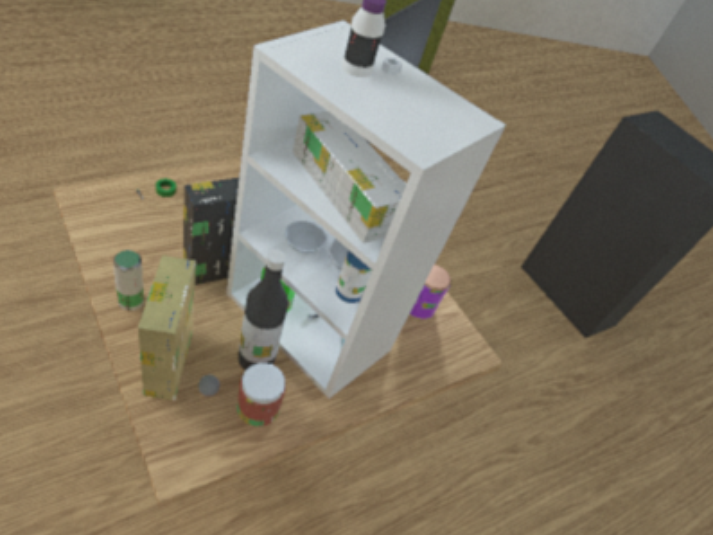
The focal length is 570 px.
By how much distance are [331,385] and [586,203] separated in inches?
67.73

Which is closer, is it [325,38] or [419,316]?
[325,38]

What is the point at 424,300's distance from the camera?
4.133ft

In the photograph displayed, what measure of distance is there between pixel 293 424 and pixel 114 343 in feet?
1.26

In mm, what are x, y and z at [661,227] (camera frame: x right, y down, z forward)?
(1091, -143, 2184)

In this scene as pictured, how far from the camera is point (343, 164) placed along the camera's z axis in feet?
2.84

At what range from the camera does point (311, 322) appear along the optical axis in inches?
47.60

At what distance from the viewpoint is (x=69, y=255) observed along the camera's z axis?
219.9 cm

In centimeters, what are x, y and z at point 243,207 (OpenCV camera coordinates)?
(-20.7, -10.9, 103.2)

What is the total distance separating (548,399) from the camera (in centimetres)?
230.8

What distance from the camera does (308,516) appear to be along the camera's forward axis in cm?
176.1

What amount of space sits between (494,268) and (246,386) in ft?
6.48

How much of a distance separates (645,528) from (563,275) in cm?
103.2

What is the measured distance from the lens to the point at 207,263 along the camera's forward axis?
1.18m

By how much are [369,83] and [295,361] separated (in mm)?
569

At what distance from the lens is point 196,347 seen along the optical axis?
1114mm

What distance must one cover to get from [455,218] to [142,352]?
1.823ft

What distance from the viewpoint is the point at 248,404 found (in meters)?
0.98

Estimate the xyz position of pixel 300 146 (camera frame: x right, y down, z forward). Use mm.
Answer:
(-94, -200, 948)
